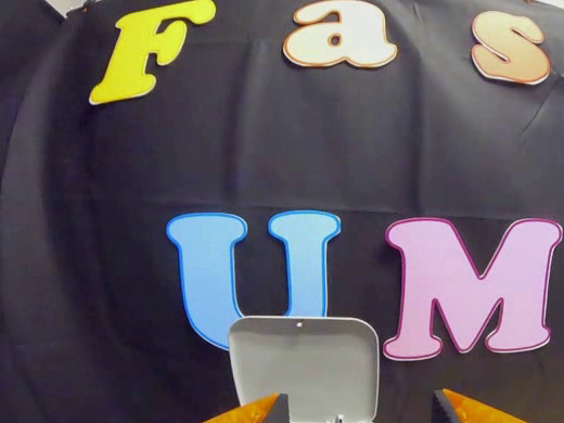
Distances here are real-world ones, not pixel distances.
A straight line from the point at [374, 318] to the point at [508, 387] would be 36.7 centimetres long.
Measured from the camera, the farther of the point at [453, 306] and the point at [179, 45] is the point at [179, 45].
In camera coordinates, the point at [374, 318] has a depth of 60.3 centimetres.
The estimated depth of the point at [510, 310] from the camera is 54.2 centimetres.
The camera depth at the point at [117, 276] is 69.3 centimetres.
